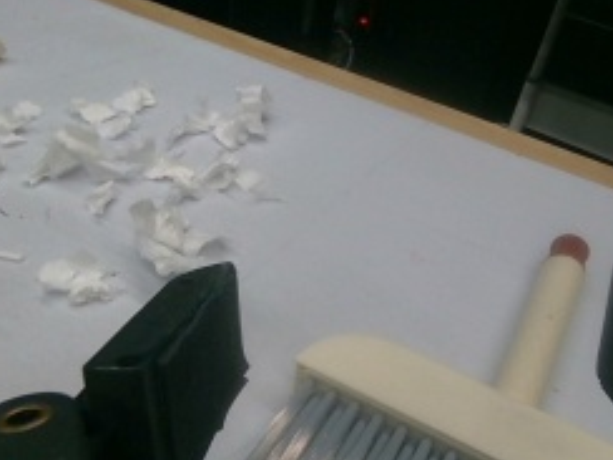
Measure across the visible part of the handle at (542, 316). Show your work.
True span: about 2.0 cm
Edge pixels: (526, 310), (566, 325)
Span in pixels = sqrt((566 - 526)^2 + (325 - 310)^2) = 43 px
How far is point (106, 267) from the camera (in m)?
0.254
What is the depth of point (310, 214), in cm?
31.9
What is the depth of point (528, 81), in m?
1.593
